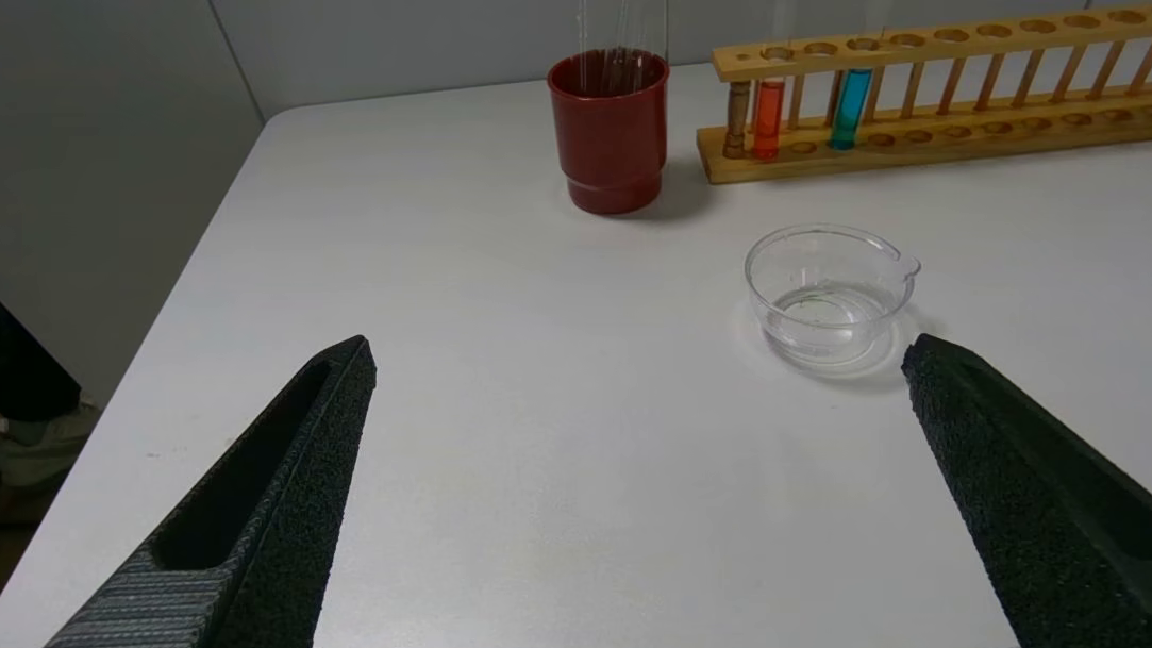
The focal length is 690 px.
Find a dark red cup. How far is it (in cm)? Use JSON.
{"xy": [612, 126], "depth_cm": 44.4}
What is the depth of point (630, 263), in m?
0.450
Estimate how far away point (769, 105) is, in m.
0.482
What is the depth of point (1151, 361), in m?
0.353
